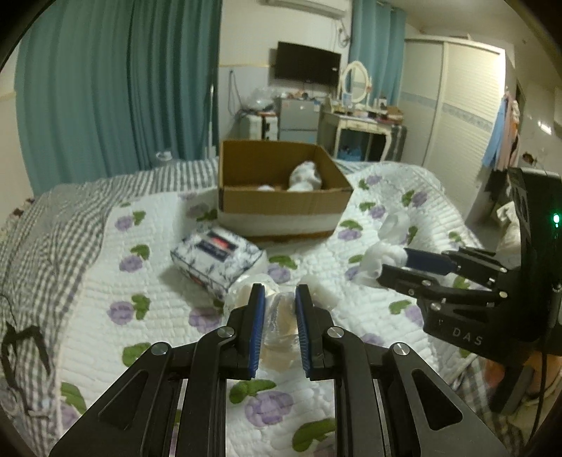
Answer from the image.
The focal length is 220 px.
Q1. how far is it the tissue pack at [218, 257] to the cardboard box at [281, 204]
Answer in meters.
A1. 0.118 meters.

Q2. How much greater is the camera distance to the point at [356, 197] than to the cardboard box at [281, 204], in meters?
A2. 0.194 meters.

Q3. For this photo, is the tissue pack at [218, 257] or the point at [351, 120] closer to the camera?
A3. The tissue pack at [218, 257].

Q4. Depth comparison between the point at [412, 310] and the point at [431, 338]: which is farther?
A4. The point at [412, 310].

